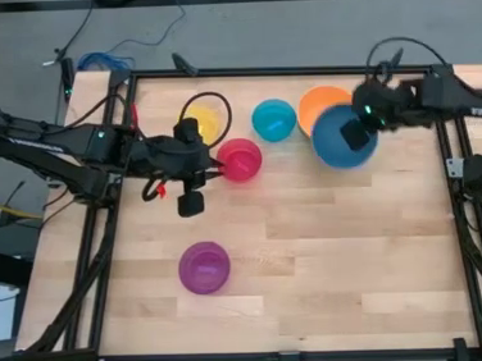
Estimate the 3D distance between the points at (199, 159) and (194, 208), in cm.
9.4
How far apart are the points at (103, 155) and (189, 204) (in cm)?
17.5
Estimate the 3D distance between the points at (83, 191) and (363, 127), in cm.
61.4
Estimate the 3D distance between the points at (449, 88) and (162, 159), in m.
0.491
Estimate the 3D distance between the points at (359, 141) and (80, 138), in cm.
52.3
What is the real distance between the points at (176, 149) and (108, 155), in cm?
11.0
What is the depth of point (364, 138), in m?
0.848
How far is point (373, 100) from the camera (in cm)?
73.1
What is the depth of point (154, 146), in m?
0.646
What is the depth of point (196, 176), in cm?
77.4
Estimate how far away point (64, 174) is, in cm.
85.8
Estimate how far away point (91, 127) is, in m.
0.674
